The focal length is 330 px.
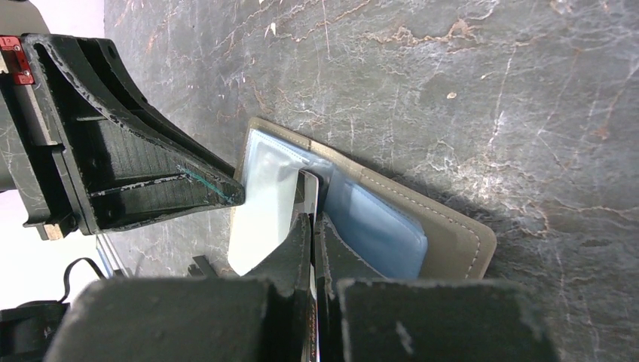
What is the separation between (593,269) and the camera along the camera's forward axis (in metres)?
0.09

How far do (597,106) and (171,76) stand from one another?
332 mm

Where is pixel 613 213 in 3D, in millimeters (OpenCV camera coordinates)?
(78, 8, 86)

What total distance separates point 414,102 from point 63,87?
0.522 ft

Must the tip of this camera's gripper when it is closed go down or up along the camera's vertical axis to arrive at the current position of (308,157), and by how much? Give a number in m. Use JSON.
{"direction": "up", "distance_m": 0.029}

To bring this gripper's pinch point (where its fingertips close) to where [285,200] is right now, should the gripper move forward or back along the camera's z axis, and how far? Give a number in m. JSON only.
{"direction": "forward", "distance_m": 0.030}

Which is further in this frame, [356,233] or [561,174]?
[356,233]

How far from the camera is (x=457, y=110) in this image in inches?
4.52

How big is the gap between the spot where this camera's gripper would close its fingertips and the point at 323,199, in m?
0.01

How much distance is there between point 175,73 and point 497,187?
0.992ft

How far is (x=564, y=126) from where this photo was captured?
9.2cm

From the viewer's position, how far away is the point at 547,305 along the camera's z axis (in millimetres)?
97

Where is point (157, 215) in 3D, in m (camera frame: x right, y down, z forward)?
(-0.091, 0.019, 0.185)

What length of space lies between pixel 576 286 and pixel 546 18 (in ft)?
0.26

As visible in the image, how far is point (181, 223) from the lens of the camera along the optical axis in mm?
319

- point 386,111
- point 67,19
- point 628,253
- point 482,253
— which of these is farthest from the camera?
point 67,19

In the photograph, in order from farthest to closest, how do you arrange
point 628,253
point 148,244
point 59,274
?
point 59,274, point 148,244, point 628,253

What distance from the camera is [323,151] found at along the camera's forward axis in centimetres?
16.3

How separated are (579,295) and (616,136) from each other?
4.5 centimetres

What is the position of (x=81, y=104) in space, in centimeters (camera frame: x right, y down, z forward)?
(-11.6, -3.8, 15.8)

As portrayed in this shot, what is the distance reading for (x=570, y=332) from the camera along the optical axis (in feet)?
0.31

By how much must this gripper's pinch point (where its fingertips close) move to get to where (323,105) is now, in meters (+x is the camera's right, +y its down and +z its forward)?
(0.005, -0.055, 0.015)

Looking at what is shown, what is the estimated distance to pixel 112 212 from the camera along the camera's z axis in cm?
18.0

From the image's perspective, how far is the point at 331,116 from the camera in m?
0.16

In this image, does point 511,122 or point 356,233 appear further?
point 356,233

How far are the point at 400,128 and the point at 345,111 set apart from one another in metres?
0.03

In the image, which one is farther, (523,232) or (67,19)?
(67,19)
